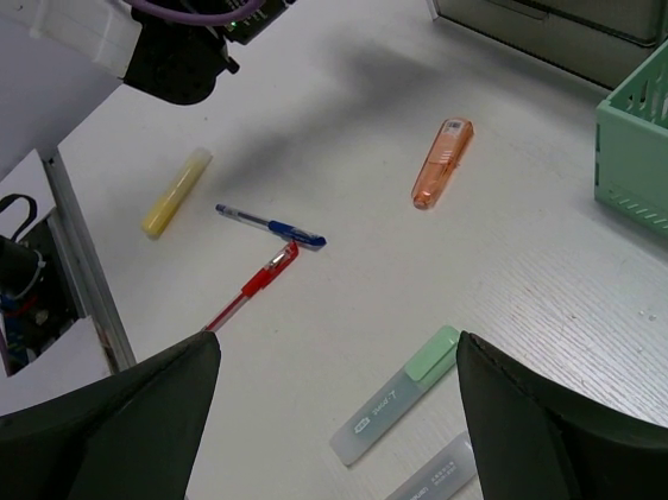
Considering only horizontal position, should the orange highlighter at pixel (455, 133) be moved right or left to be centred in the frame? Answer: left
what's the camera-frame offset from the orange highlighter at pixel (455, 133) to the green highlighter at pixel (434, 359) (left/right, up/down, forward/back)? Answer: 3.1cm left; 17.8cm down; 7.7cm back
Is the green highlighter at pixel (434, 359) narrow enough for the robot's fingers, which open to 5cm? Write 1 for yes and 0 for no. Answer: 1
